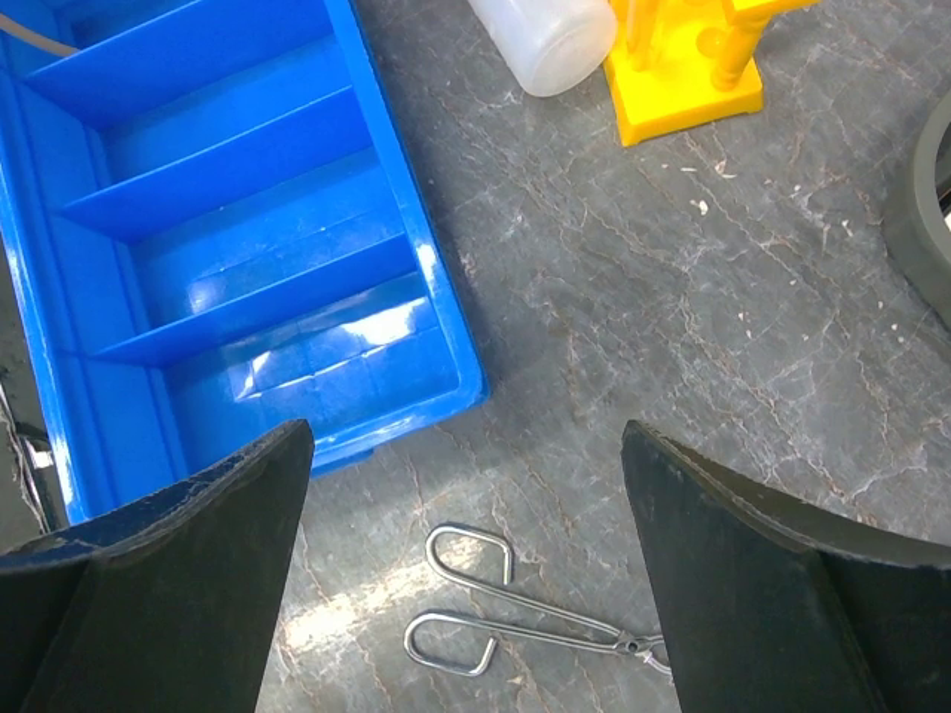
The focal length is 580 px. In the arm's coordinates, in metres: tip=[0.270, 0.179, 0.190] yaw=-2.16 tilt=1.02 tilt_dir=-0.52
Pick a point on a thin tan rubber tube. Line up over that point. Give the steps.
Thin tan rubber tube: pixel (61, 48)
Going straight down, the gripper lands at: (503, 442)
Gap right in the image ≈ -0.245 m
Gap up in the image ≈ 0.222 m
Image right, in the arm's axes = (cos(yaw), sin(yaw)) = (cos(-2.16), sin(-2.16)) = (-0.556, -0.831)
Image up, in the arm's axes = (-sin(yaw), cos(yaw)) = (0.831, -0.556)
Move = gap right × image right + gap up × image up = -0.245 × (-0.556, -0.831) + 0.222 × (0.831, -0.556) = (0.321, 0.080) m
New position = tip + move = (0.270, 0.179) + (0.321, 0.080) = (0.591, 0.259) m
Distance to move = √(0.321² + 0.080²) = 0.331 m
Lined up already (within 0.02 m)? 0.331 ≥ 0.02, so no
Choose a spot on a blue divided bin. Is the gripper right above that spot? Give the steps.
Blue divided bin: pixel (229, 274)
Going straight down, the gripper lands at: (503, 442)
Gap right in the image ≈ -0.164 m
Gap up in the image ≈ 0.102 m
Image right, in the arm's axes = (cos(yaw), sin(yaw)) = (cos(-2.16), sin(-2.16)) = (-0.556, -0.831)
Image up, in the arm's axes = (-sin(yaw), cos(yaw)) = (0.831, -0.556)
Move = gap right × image right + gap up × image up = -0.164 × (-0.556, -0.831) + 0.102 × (0.831, -0.556) = (0.176, 0.080) m
New position = tip + move = (0.270, 0.179) + (0.176, 0.080) = (0.446, 0.259) m
Distance to move = √(0.176² + 0.080²) = 0.193 m
Lined up (within 0.02 m)? 0.193 ≥ 0.02, so no
